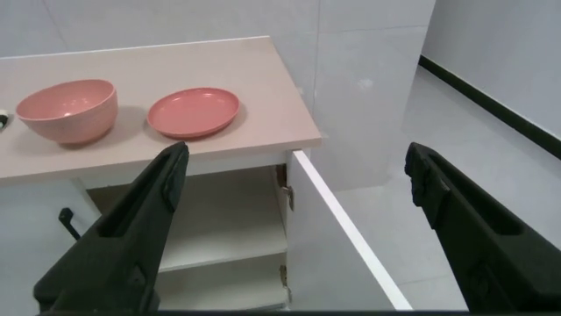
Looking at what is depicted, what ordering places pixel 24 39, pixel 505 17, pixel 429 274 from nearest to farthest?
pixel 24 39, pixel 429 274, pixel 505 17

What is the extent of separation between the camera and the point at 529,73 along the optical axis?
146.8 cm

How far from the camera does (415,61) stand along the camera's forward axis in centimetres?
106.5

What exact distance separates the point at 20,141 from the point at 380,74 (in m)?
1.074

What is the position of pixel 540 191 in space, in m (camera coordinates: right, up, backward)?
(1.244, -0.149, -1.318)

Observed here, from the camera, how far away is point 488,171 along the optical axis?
141.5cm

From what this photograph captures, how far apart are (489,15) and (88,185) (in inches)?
82.49

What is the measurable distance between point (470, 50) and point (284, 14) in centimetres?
152.3

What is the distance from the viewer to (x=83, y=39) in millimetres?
841

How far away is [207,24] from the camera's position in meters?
0.870

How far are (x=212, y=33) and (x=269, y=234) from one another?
635mm

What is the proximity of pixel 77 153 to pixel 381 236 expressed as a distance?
3.582ft

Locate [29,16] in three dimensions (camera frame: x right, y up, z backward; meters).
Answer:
(-0.684, 0.399, -0.786)

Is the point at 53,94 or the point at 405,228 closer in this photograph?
the point at 53,94

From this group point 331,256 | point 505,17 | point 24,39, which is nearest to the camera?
point 331,256

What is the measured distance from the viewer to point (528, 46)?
1443mm

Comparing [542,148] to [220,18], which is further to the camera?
[542,148]

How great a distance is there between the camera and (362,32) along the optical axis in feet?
3.173

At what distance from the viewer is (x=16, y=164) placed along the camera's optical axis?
445 mm

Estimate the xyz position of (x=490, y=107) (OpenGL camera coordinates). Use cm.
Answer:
(132.7, 32.4, -173.7)

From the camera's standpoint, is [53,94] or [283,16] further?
[283,16]

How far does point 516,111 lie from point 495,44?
40.6cm

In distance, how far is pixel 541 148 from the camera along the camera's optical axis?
1518mm
